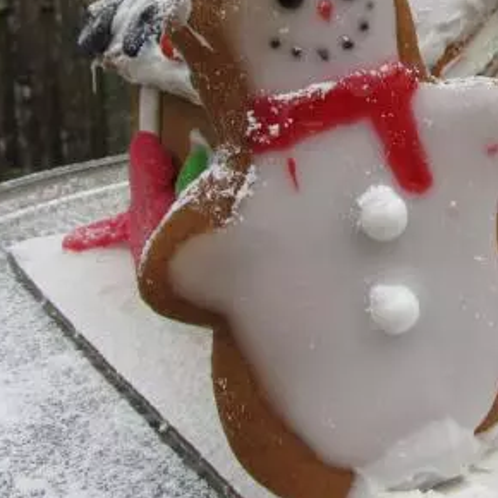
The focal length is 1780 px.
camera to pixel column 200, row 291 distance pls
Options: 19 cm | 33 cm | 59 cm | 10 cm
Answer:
33 cm
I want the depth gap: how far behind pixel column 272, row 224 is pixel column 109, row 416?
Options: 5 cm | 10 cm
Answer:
5 cm
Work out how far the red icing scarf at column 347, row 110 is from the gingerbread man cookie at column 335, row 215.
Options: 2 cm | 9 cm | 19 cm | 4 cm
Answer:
2 cm
